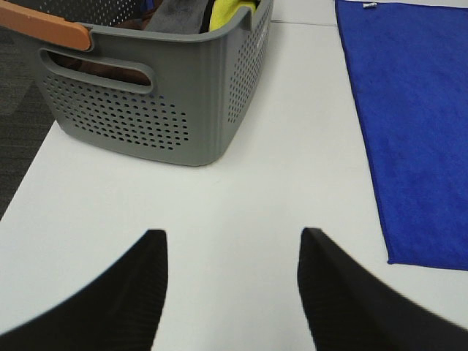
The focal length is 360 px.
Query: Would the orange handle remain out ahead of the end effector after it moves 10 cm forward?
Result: yes
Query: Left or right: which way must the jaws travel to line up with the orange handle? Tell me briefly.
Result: Left, I think.
